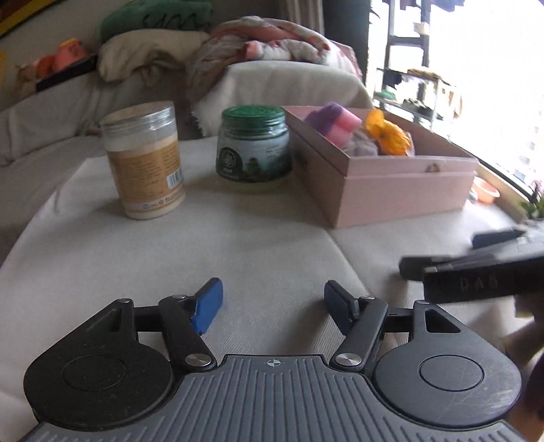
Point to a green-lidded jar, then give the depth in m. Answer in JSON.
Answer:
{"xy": [253, 143], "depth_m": 0.238}

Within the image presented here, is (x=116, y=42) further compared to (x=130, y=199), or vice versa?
(x=116, y=42)

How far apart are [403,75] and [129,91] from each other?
2112 millimetres

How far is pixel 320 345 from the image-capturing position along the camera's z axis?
0.140 m

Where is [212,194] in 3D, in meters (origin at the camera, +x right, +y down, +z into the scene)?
(-0.066, -0.033, 0.271)

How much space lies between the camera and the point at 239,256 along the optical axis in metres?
0.201

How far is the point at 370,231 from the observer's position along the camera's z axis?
23.0 centimetres

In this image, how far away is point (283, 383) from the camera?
53 millimetres

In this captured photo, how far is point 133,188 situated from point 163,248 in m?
0.064

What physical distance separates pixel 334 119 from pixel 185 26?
2.912 ft

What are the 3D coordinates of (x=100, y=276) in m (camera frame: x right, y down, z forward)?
(-0.145, 0.043, 0.174)

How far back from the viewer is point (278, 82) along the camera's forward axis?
38.1cm

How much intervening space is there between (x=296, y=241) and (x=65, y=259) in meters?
0.224

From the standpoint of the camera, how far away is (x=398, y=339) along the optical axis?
133 mm

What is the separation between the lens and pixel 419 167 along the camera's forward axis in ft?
0.682

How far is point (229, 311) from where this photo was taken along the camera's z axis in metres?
0.160

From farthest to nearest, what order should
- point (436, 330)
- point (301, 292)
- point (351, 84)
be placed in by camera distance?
1. point (351, 84)
2. point (301, 292)
3. point (436, 330)

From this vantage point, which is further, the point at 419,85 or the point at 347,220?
the point at 419,85

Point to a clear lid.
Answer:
[139,115]
